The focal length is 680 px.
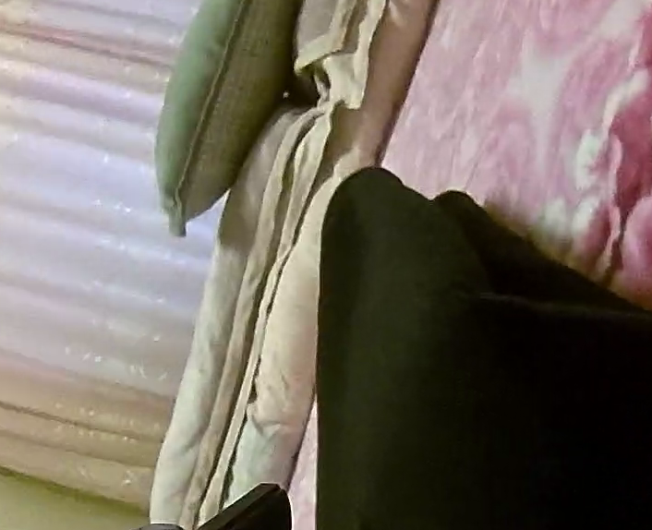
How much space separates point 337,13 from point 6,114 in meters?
1.433

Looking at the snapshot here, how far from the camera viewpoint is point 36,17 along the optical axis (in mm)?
1763

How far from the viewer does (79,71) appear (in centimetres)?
180.7

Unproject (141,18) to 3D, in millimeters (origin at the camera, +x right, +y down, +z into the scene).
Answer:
(-523, -671, 1806)

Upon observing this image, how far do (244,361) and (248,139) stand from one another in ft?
0.875

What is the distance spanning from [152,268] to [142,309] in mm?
120

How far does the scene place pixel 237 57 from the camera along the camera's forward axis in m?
0.768

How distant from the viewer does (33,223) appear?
1.848 m

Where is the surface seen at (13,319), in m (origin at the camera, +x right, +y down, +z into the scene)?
(-0.910, 0.136, 1.884)

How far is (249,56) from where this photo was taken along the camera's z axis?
30.46 inches

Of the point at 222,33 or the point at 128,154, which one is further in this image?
the point at 128,154

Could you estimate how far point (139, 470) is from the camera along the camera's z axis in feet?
6.652

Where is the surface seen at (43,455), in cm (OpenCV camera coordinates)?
(-88.7, 55.5, 198.4)

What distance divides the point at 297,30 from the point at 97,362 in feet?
4.673

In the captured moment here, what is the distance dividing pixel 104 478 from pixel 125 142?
99.4 cm

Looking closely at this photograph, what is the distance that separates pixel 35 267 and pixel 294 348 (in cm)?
132.1

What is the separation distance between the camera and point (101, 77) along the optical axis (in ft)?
5.963

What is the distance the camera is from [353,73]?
684mm

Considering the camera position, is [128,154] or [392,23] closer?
[392,23]

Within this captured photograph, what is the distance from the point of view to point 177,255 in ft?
6.274
